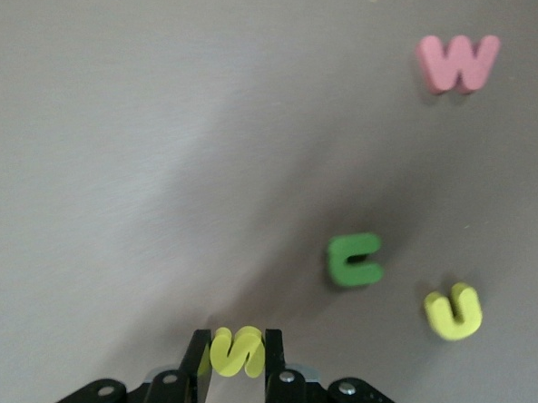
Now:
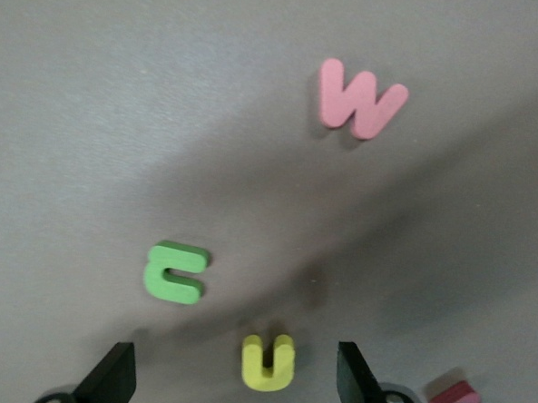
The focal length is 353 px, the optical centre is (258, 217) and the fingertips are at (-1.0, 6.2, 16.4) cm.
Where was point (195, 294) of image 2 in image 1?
[378, 271]
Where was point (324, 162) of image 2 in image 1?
[445, 122]
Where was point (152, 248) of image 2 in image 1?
[332, 243]
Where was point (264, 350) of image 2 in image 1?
[449, 301]
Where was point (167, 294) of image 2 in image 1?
[356, 279]
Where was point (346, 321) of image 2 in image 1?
[503, 249]
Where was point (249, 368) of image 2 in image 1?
[442, 322]
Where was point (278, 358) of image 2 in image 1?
[463, 304]
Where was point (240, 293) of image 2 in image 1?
[410, 258]
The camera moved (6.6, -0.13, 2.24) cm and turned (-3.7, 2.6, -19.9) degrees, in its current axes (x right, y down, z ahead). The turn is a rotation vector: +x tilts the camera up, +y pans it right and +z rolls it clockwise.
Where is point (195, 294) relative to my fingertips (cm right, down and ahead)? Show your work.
In image 1: (378, 271)
Lens distortion: small
Corrected for the turn = (378, 271) rotated by (3.7, -2.6, 19.9) degrees = (339, 282)
Disparity in x = 339 - 195 = 144 px
Pixels from centre = 339 - 258 = 81 px
Depth = (focal length * move right - pixels from centre * move ahead) / disparity = (353 * 6.6 - 81 * 2.24) / 144 = (2329.8 - 181.44) / 144 = 2148.36 / 144 = 14.9 cm
Right of the camera = (x - centre x) * depth / focal length = (195 - 258) * 14.9 / 353 = -2.7 cm
Down from the camera = (y - centre y) * depth / focal length = (294 - 217) * 14.9 / 353 = 3.3 cm
Offset = (right, down, depth) - fingertips = (-2.7, 3.3, 14.9) - (-1.0, 6.2, 16.4) = (-1.7, -2.9, -1.5) cm
Would closing now pinch that exact spot? no
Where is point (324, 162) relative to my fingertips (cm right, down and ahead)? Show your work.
In image 1: (445, 122)
Lens distortion: small
Corrected for the turn = (445, 122) rotated by (3.7, -2.6, 19.9) degrees = (452, 167)
Disparity in x = 452 - 324 = 128 px
Pixels from centre = 452 - 258 = 194 px
Depth = (focal length * move right - pixels from centre * move ahead) / disparity = (353 * 6.6 - 194 * 2.24) / 128 = (2329.8 - 434.56) / 128 = 1895.24 / 128 = 14.8 cm
Right of the camera = (x - centre x) * depth / focal length = (324 - 258) * 14.8 / 353 = 2.8 cm
Down from the camera = (y - centre y) * depth / focal length = (162 - 217) * 14.8 / 353 = -2.3 cm
Offset = (right, down, depth) - fingertips = (2.8, -2.3, 14.8) - (-1.0, 6.2, 16.4) = (3.8, -8.5, -1.6) cm
Would closing now pinch that exact spot? no
